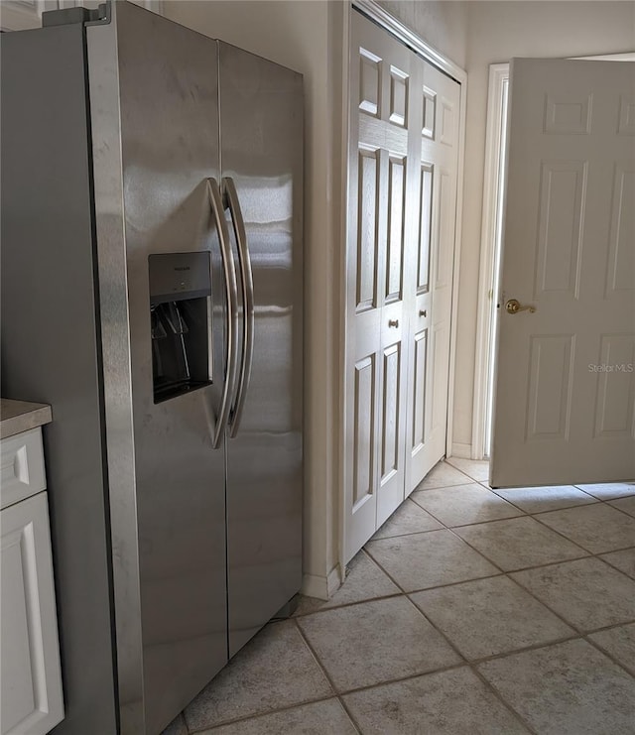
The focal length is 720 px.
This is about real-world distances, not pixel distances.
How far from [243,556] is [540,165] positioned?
2430mm

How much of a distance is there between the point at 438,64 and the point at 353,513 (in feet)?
6.96

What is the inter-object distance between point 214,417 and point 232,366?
0.47 feet

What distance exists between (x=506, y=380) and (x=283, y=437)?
5.72 ft

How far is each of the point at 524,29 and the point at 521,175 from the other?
842 mm

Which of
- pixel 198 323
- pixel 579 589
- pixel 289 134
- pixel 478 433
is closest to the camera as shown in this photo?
pixel 198 323

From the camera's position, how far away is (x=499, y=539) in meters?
3.16

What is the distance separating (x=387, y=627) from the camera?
8.08 ft

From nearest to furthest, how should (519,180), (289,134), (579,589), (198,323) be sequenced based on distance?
(198,323) < (289,134) < (579,589) < (519,180)

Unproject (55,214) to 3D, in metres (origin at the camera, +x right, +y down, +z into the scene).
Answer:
(-0.59, -0.34, 1.60)

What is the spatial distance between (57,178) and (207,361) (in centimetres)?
57

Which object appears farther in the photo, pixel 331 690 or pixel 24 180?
pixel 331 690

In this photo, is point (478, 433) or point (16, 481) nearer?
point (16, 481)

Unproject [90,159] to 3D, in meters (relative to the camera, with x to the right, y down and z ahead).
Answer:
(-0.49, -0.45, 1.54)

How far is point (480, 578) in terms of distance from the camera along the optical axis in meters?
2.81

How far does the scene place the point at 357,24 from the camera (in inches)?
96.1

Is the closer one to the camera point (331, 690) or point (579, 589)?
point (331, 690)

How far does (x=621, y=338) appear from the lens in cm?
367

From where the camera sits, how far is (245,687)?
7.00 ft

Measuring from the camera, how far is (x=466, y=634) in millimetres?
2432

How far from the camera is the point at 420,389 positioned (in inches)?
141

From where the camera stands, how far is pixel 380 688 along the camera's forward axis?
214 centimetres

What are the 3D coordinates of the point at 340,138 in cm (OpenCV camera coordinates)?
(8, -76, 239)
